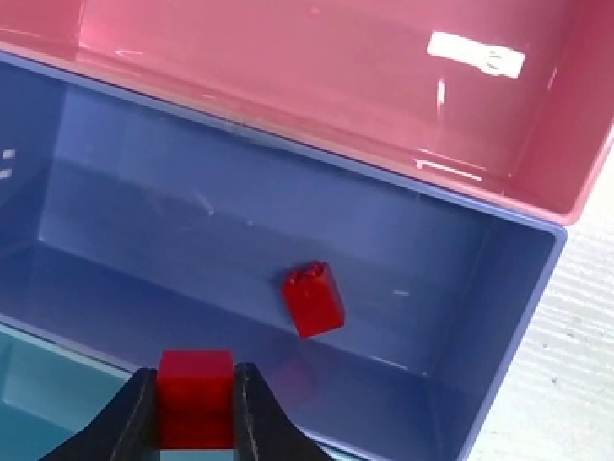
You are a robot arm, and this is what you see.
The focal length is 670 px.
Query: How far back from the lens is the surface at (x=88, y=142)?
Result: It's about 24cm away.
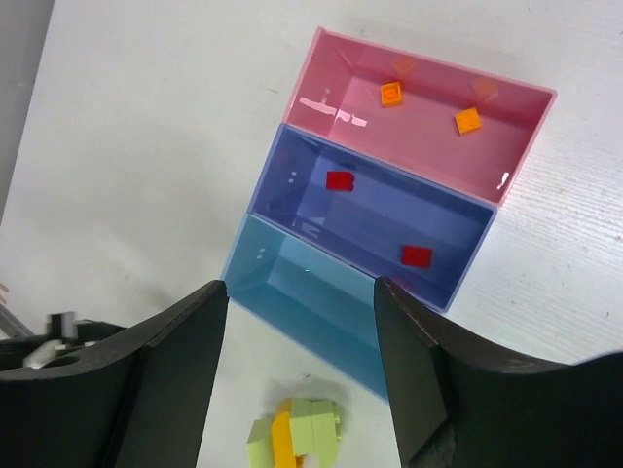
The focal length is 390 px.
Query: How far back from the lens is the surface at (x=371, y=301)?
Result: It's about 34cm away.
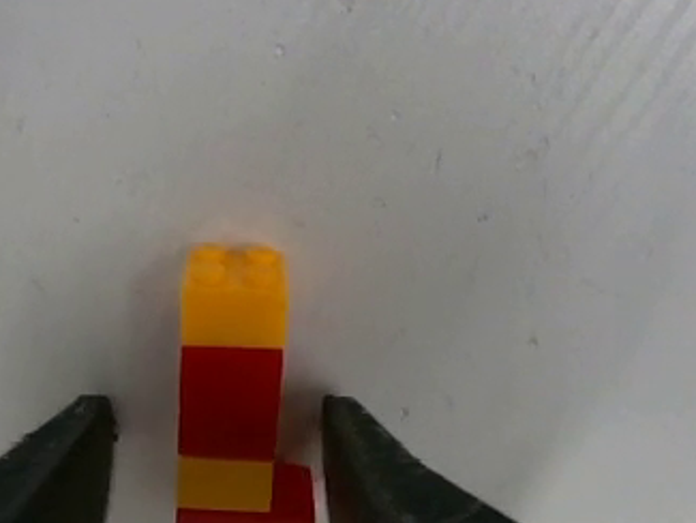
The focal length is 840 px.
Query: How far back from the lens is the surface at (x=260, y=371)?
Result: It's about 13cm away.
